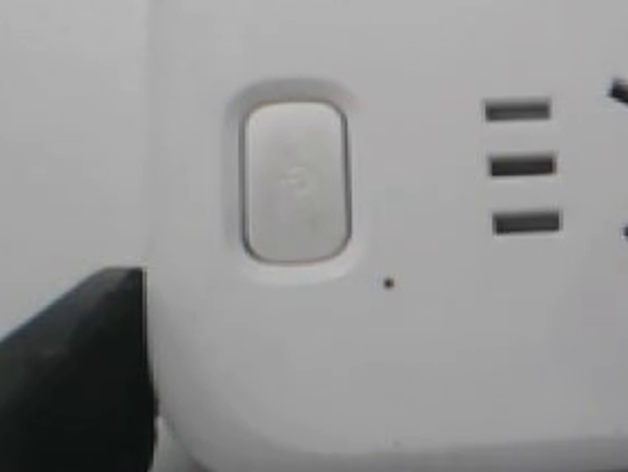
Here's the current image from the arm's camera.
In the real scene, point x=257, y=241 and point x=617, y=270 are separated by 3.9 centimeters, point to point.
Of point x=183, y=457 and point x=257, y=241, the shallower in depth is point x=257, y=241.
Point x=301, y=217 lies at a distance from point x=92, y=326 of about 2.4 centimeters.
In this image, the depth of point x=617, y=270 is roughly 11.6 centimeters.
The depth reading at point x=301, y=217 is 11.9 centimeters.
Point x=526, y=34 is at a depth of 12.2 centimeters.
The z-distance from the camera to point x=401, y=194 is 11.9 centimeters.
